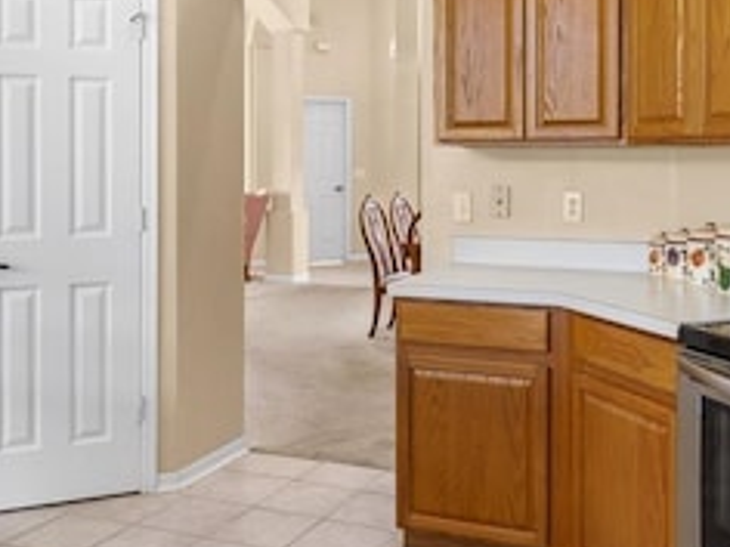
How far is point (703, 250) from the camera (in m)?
3.13
